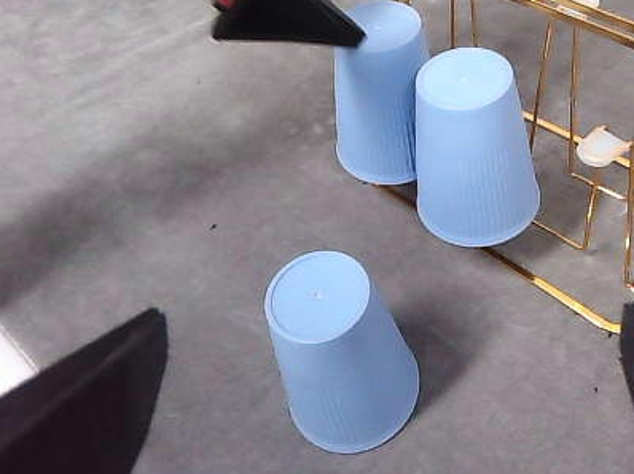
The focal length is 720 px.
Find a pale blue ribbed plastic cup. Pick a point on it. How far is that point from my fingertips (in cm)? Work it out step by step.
Where the fingertips would meet: at (399, 330), depth ≈ 12.3 cm
Pale blue ribbed plastic cup: at (346, 363), depth ≈ 36.6 cm
Ahead = object depth - fingertip depth = 36.6 - 12.3 = 24.3 cm
Right of the fingertips ≈ -2.5 cm
Down from the fingertips ≈ 7.5 cm
Total distance = sqrt(ahead^2 + right^2 + down^2) = sqrt(24.3^2 + (-2.5)^2 + 7.5^2) = 25.6 cm
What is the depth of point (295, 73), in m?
0.665
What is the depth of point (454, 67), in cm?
41.8
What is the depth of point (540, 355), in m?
0.449
